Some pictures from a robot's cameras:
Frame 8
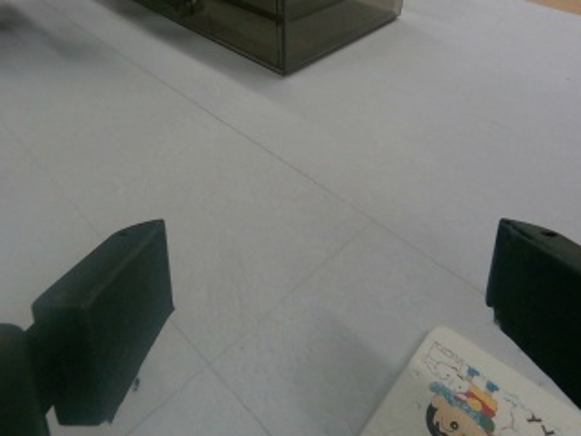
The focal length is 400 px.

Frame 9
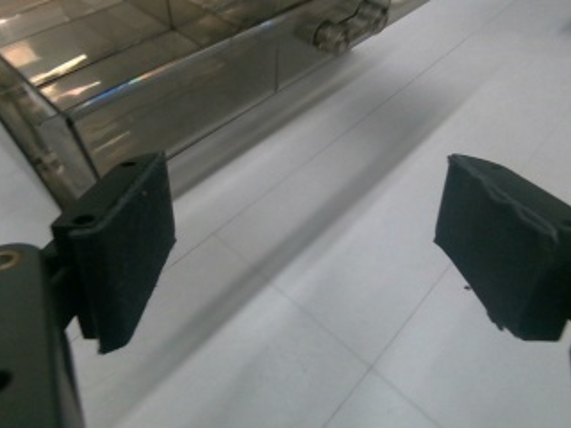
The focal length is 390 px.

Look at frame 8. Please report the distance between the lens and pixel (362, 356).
13.9 cm
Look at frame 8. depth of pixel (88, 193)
19.3 cm
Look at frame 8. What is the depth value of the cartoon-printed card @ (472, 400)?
12.6 cm
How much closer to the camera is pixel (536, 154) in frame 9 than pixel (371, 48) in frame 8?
6.2 cm
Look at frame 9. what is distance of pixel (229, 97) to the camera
13.5 cm
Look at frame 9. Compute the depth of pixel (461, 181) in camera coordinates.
9.7 cm
